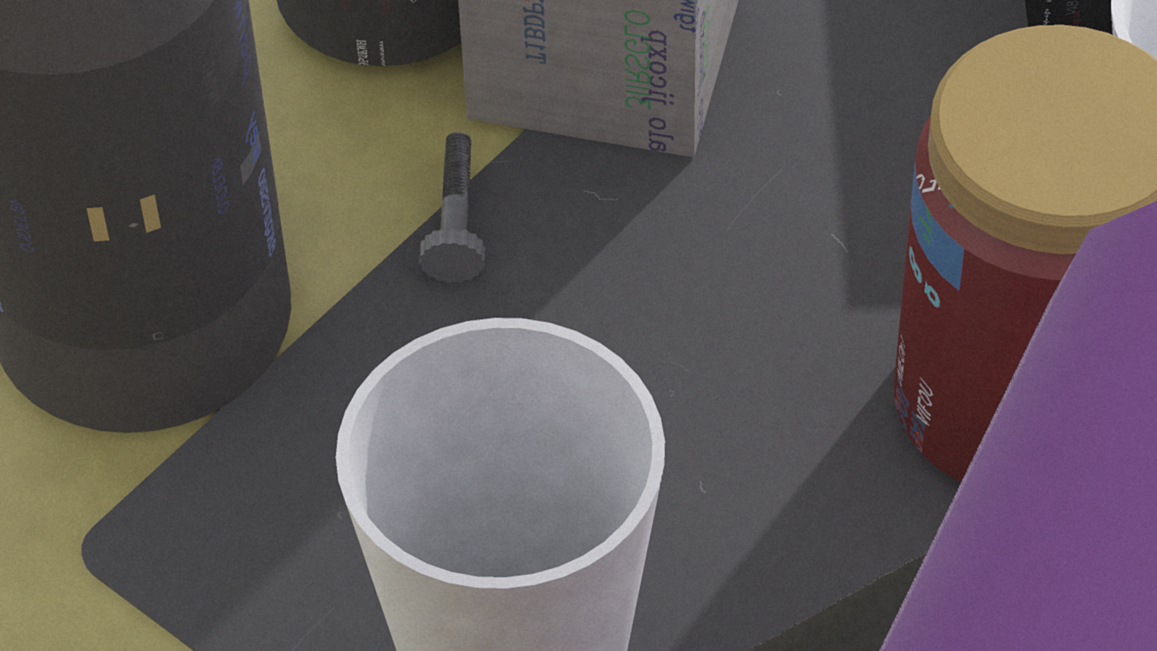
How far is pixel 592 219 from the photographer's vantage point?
994 millimetres

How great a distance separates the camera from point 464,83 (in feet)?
3.29

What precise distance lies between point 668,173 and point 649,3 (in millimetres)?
67

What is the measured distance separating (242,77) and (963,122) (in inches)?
7.44

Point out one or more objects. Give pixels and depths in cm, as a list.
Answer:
- cup (503, 488): 87.8 cm

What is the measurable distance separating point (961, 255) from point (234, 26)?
0.645ft

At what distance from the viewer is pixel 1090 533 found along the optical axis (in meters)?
0.41

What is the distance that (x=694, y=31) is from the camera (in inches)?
37.84

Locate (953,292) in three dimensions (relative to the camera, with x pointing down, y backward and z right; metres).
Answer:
(-0.009, -0.867, 0.098)

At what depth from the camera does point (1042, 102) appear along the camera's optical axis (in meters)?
0.85

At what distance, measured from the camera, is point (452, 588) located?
2.594 ft

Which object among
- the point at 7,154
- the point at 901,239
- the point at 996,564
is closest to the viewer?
the point at 996,564

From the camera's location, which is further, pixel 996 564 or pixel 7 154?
pixel 7 154

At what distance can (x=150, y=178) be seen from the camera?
2.839 ft

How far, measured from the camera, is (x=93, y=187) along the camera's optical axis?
862 mm

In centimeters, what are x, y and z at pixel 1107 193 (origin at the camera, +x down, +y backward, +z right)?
(-3.3, -83.5, 13.3)

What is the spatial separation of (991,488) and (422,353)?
1.339 ft

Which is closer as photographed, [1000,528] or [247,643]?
[1000,528]
